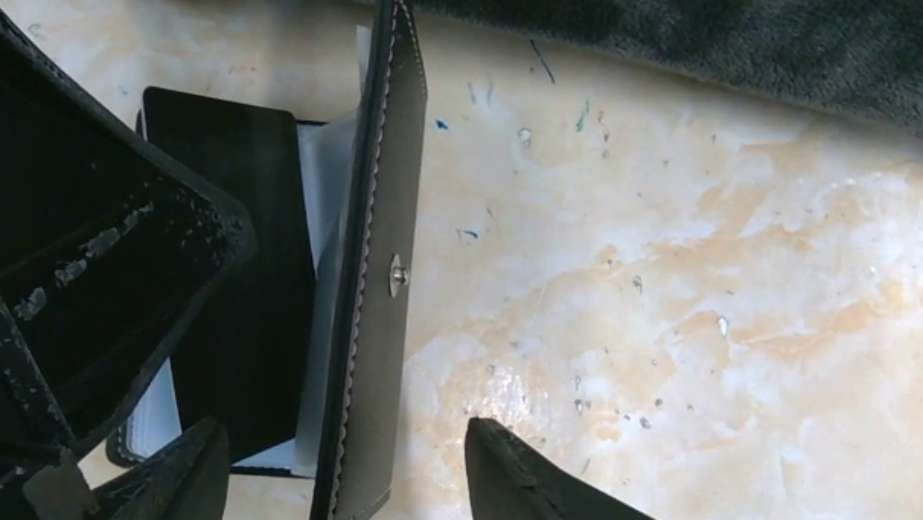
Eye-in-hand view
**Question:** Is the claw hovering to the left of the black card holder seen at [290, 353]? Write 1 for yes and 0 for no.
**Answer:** 0

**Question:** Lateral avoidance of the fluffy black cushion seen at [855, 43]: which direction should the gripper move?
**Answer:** left

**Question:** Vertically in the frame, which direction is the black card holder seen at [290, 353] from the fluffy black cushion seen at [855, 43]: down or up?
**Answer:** down

